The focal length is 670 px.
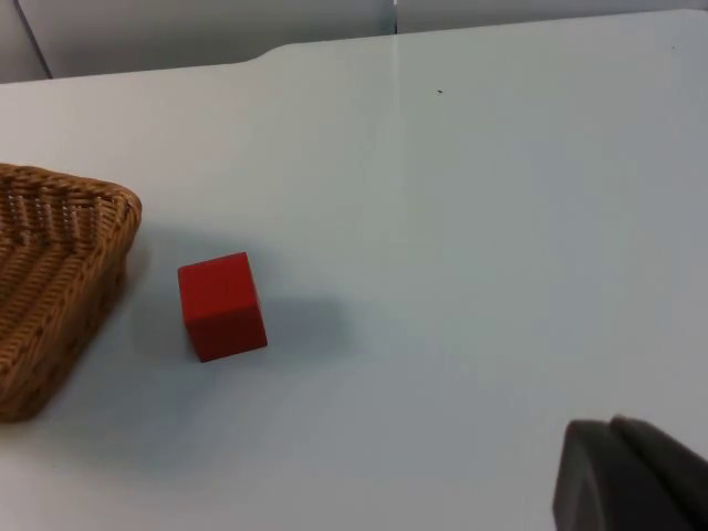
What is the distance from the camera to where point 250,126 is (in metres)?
0.656

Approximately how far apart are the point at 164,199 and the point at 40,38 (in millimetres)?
341

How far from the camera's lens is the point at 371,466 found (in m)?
0.415

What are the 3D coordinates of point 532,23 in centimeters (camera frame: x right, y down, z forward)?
(19.9, -28.9, 75.2)

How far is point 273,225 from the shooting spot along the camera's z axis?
1.846 ft

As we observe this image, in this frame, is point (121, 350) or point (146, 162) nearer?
point (121, 350)

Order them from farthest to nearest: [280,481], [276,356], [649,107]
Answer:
1. [649,107]
2. [276,356]
3. [280,481]

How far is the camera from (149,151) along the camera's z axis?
63.8cm

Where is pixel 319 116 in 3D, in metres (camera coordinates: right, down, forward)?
(-0.033, -0.165, 0.661)

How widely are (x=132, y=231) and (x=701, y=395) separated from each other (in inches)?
15.74

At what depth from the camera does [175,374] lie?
46.9cm

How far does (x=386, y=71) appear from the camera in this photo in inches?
27.78

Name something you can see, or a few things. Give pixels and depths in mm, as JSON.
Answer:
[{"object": "cube", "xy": [221, 304], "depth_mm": 443}]

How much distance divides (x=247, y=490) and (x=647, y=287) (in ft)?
1.039

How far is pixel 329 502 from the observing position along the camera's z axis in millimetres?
401

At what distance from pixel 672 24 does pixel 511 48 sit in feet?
0.583

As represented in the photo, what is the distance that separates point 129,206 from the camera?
49.3 cm

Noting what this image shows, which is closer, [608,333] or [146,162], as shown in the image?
[608,333]
